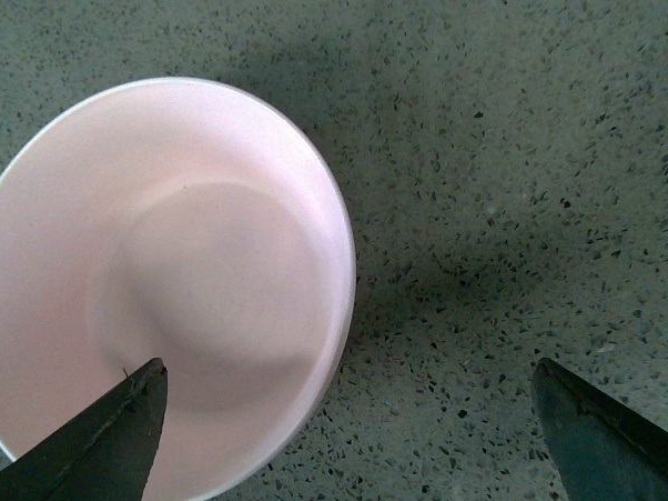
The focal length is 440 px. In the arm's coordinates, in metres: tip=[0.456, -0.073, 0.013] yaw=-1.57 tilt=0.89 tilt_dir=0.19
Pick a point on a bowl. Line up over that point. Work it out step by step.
Bowl: pixel (159, 279)
Where the gripper would land: (368, 388)
Offset right in the image ≈ -0.077 m
Offset up in the image ≈ 0.039 m
Image right, in the arm's axes = (cos(yaw), sin(yaw)) = (cos(-1.57), sin(-1.57)) = (0.001, -1.000)
Image up, in the arm's axes = (-sin(yaw), cos(yaw)) = (1.000, 0.001)
Move = offset right * image right + offset up * image up = -0.077 * (0.001, -1.000) + 0.039 * (1.000, 0.001) = (0.039, 0.077) m
Target = tip + move = (0.456, -0.073) + (0.039, 0.077) = (0.495, 0.004) m
Length of the move = sqrt(0.039^2 + 0.077^2) = 0.086 m
Lined up before the move (within 0.02 m)? 0.086 >= 0.02, so no
